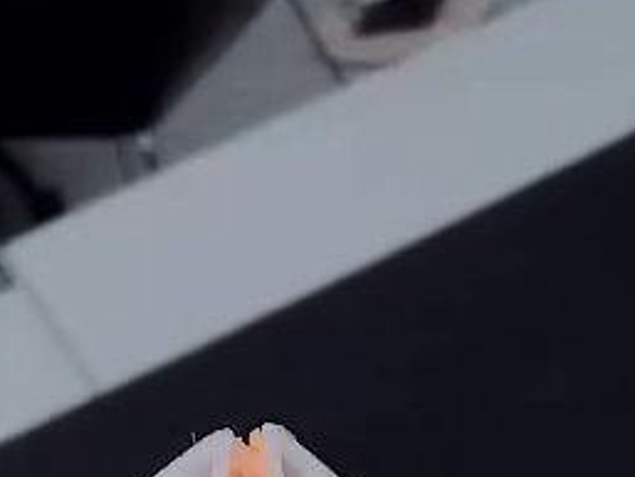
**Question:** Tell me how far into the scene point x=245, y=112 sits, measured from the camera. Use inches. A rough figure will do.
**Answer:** 102 inches

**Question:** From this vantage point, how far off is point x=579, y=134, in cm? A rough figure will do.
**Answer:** 69 centimeters

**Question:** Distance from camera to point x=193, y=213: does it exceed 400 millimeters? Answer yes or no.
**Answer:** yes

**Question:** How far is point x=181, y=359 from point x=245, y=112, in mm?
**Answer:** 2035 millimeters

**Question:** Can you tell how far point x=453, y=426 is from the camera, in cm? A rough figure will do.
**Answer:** 50 centimeters

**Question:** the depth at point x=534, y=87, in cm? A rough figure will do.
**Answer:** 74 centimeters

